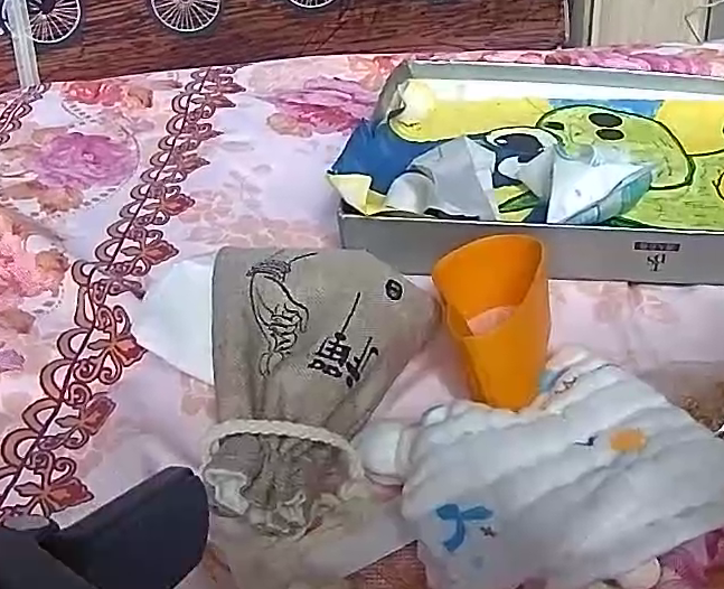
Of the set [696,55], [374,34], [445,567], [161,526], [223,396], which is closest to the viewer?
[161,526]

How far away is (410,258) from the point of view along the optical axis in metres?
0.452

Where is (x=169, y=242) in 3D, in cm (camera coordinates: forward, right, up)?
(49.2, -11.6, 3.0)

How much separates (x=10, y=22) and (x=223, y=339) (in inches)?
35.93

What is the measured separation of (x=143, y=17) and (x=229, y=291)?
86.8 cm

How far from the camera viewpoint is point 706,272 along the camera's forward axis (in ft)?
1.395

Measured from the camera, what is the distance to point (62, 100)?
685 millimetres

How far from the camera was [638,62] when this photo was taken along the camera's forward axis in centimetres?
70.4

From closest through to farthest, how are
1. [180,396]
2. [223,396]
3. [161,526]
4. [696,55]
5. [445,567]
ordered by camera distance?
[161,526]
[445,567]
[223,396]
[180,396]
[696,55]

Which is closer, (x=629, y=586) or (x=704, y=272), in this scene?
(x=629, y=586)

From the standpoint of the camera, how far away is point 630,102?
24.86 inches

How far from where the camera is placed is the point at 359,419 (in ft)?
1.103

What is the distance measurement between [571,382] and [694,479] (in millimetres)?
79

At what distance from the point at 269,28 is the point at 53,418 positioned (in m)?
0.915

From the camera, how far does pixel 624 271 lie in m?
0.433

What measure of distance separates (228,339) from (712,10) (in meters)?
1.249

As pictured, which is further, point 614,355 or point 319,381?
point 614,355

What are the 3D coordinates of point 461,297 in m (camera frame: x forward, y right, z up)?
(0.382, 0.046, -0.001)

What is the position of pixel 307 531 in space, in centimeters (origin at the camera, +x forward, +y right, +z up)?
(30.6, -2.2, -8.8)

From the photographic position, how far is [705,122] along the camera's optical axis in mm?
603

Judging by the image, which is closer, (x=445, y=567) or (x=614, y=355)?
(x=445, y=567)

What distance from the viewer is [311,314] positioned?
1.150ft

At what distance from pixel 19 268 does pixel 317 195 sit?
19.2cm
